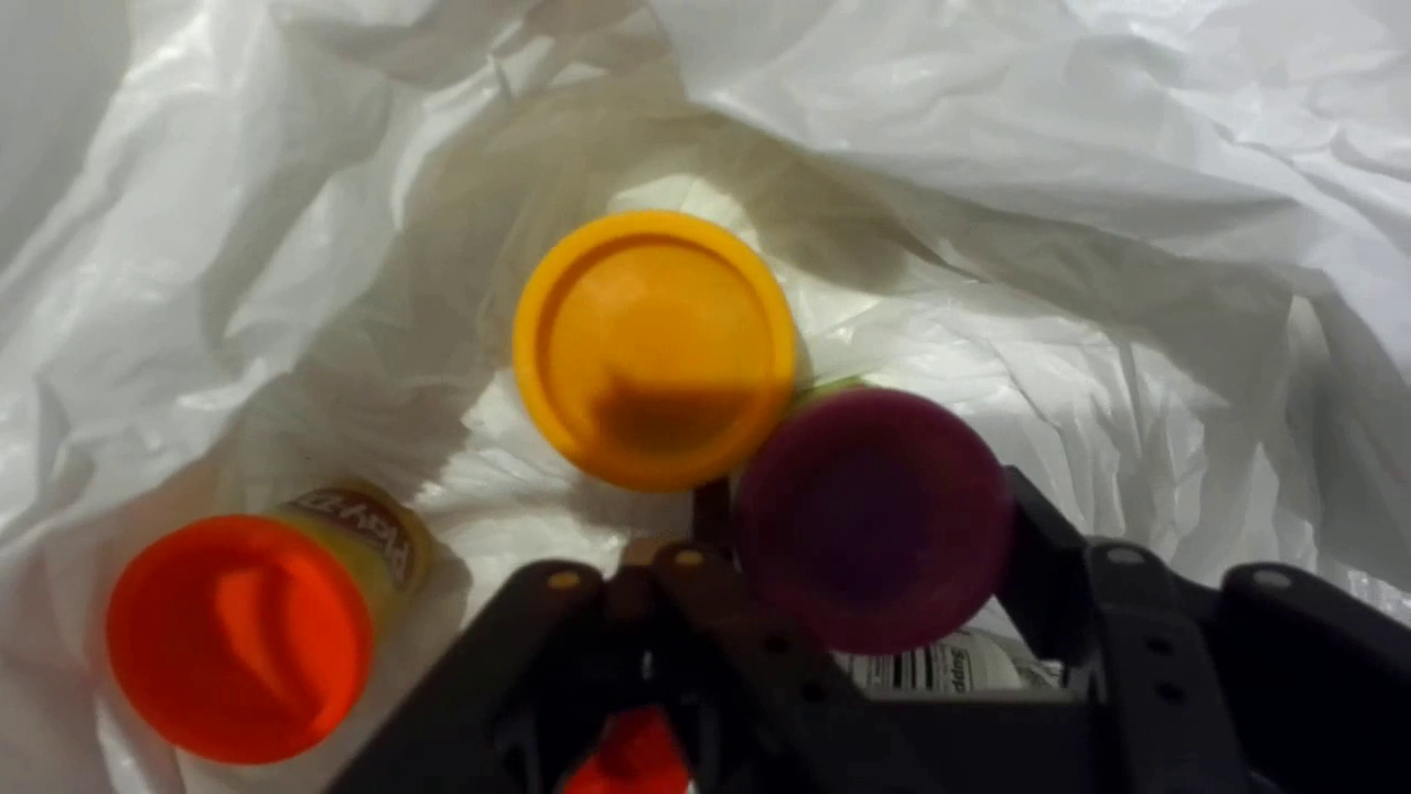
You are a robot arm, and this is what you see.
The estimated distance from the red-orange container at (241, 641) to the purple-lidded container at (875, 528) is 12.9 cm.
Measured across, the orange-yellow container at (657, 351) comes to 5.0 cm.
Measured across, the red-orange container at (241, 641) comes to 4.7 cm.
